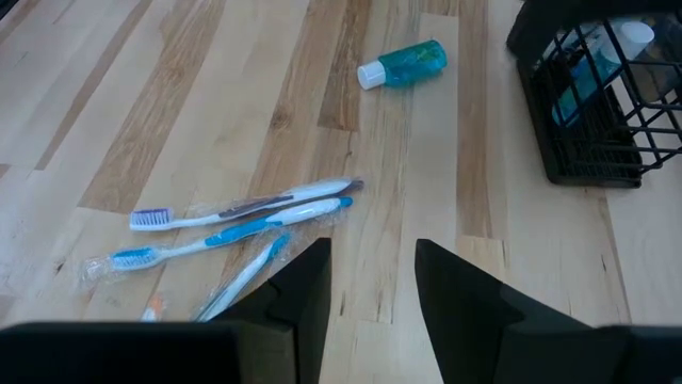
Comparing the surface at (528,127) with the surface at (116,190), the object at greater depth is the surface at (528,127).
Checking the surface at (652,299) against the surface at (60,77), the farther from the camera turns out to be the surface at (60,77).
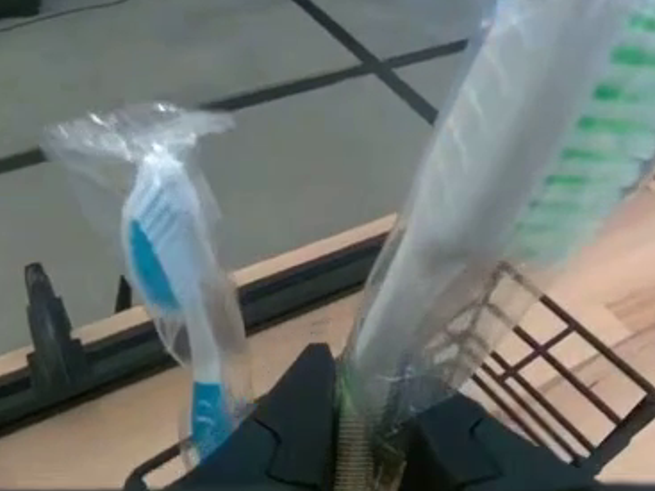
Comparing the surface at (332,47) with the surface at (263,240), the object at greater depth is the surface at (332,47).
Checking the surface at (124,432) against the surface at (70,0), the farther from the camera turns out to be the surface at (70,0).
